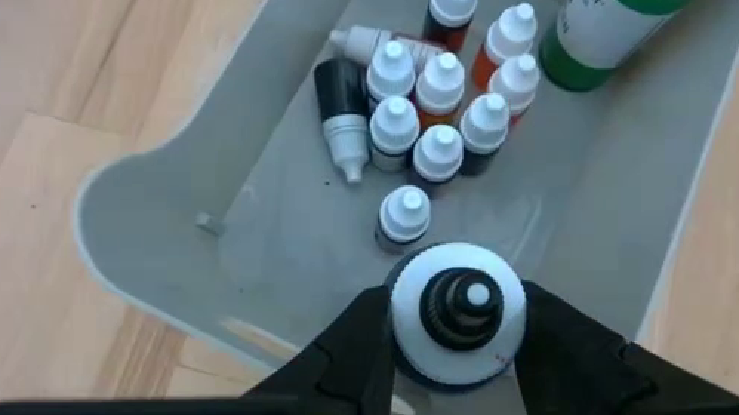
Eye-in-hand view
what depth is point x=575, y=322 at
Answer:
Maybe 7.9 cm.
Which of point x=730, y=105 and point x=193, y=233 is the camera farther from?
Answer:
Point x=730, y=105, it's more distant.
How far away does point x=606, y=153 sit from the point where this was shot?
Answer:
It's 18.5 cm away.
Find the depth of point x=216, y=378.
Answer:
Around 18.1 cm.
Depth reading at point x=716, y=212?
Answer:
Looks like 19.5 cm.
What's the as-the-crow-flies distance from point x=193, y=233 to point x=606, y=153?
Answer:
It's about 16.0 cm.
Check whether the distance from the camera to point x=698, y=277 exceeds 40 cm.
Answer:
No
